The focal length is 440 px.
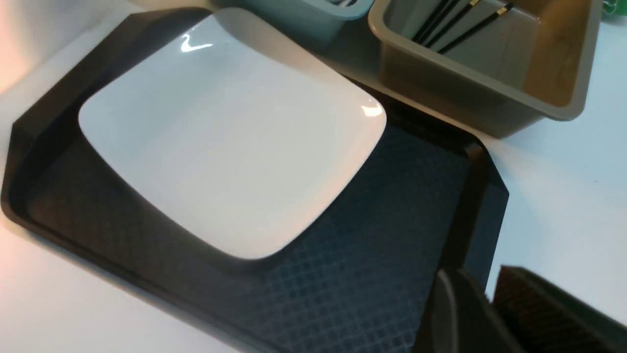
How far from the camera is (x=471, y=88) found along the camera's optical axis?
452mm

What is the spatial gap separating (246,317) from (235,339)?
1.9cm

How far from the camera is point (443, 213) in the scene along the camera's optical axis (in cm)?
45.3

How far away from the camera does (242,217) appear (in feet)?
1.355

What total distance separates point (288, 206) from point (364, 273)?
0.095 meters

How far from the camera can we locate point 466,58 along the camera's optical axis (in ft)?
1.871

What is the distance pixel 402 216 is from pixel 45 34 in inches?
16.13

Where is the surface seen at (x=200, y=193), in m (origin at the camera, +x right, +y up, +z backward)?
(-0.115, -0.009, -0.419)

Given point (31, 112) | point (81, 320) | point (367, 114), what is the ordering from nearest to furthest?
point (81, 320) → point (31, 112) → point (367, 114)

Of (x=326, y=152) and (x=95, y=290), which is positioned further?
(x=326, y=152)

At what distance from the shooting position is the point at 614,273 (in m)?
0.457

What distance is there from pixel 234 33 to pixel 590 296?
46.6 centimetres

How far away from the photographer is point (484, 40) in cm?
59.1

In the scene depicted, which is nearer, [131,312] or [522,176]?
[131,312]

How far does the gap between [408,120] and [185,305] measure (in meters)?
0.301

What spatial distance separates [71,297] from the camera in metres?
0.361

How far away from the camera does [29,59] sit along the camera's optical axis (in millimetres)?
446

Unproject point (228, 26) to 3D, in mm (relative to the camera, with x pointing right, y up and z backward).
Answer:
(-108, 181, -511)

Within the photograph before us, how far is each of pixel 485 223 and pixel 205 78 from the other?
32.5 cm

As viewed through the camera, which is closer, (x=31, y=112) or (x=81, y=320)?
(x=81, y=320)

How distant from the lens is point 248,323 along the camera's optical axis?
14.63 inches

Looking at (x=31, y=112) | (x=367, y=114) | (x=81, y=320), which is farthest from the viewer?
(x=367, y=114)

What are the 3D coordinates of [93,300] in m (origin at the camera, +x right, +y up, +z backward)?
(-0.186, -0.094, -0.363)
